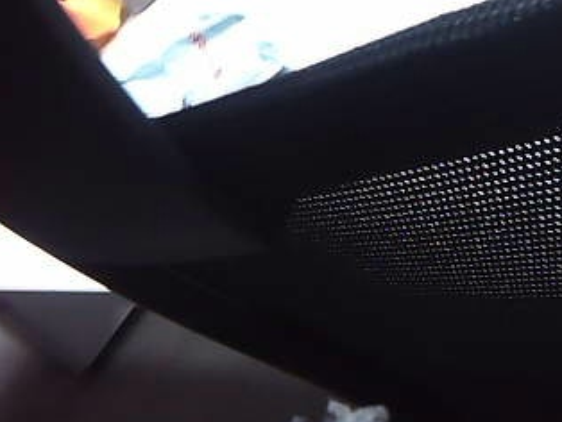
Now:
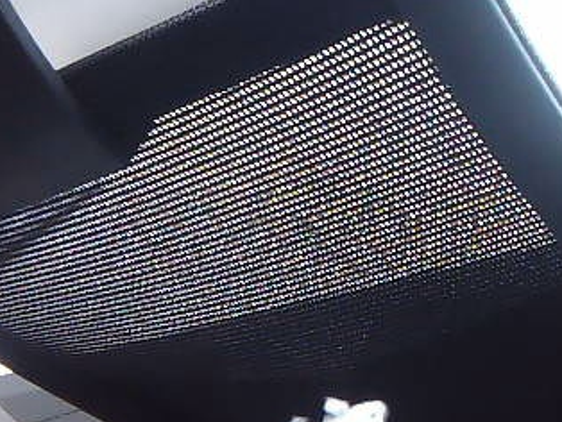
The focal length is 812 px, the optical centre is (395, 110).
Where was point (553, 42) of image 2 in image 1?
out of view
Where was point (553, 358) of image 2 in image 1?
out of view
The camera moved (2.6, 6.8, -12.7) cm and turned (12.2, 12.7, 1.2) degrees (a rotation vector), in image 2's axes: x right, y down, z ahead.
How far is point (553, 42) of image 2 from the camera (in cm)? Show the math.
Match in image 1: out of view, so can't triangulate
Depth by eye ≈ 69.1 cm
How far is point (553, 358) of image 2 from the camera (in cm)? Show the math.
Match in image 1: out of view, so can't triangulate
Depth by eye ≈ 48.2 cm
